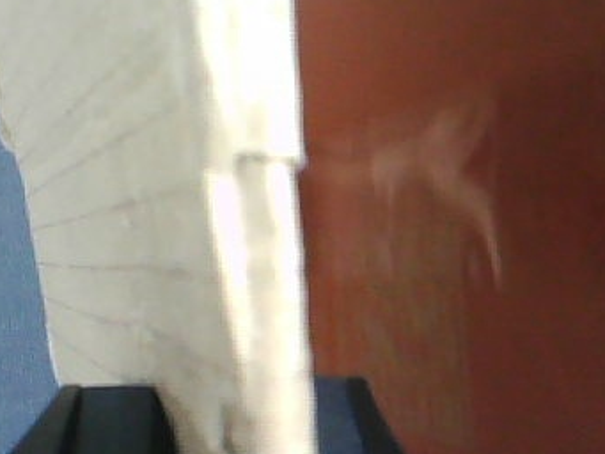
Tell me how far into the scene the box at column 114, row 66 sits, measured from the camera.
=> ~10.0 cm
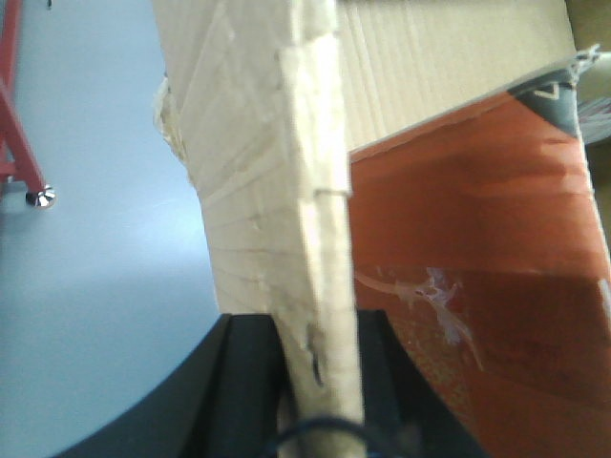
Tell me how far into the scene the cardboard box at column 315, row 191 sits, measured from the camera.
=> ~8.3 cm
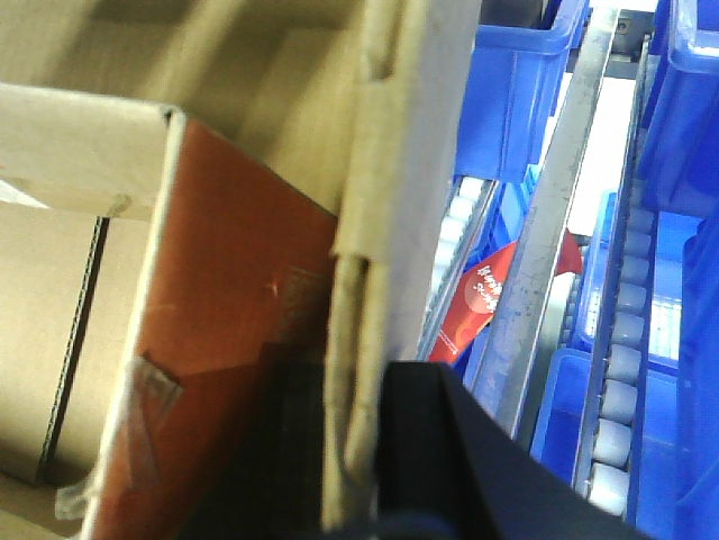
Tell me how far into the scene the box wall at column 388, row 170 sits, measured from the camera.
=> ~8.0 cm
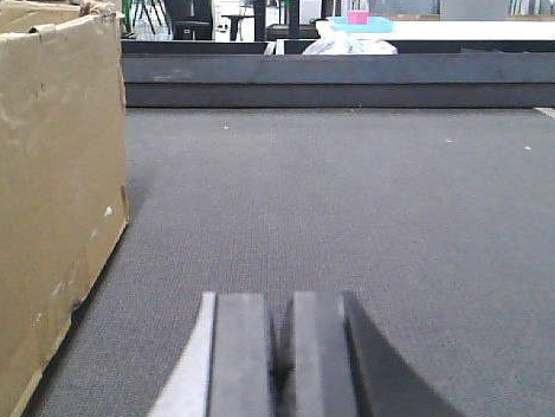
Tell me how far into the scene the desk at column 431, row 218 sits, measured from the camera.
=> ~56.0 cm
